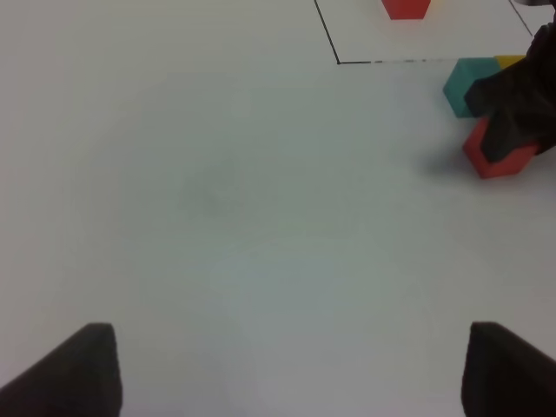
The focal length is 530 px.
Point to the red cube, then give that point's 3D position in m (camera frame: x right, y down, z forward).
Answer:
[503, 168], at (0.176, -0.034, 0.425)

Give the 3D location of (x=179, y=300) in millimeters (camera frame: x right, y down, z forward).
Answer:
(-66, 56, 337)

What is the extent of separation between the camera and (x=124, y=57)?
456mm

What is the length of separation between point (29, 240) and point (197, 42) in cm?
23.4

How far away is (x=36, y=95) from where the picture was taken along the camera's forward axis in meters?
0.420

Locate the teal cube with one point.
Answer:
(466, 82)

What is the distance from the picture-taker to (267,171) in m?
0.407

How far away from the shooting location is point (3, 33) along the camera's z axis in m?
0.453

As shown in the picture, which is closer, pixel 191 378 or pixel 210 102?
pixel 191 378

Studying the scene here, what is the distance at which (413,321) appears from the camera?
35.1 cm

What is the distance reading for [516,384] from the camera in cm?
10.0

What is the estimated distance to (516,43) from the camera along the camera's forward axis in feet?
1.768

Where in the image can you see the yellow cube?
(512, 62)

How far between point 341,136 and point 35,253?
0.808ft

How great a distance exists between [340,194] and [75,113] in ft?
0.708

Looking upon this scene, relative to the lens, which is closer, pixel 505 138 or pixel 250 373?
pixel 250 373

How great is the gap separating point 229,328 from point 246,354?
2.0 cm

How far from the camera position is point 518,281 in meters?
0.381

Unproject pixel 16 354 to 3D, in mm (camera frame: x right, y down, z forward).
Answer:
(-153, 82, 305)
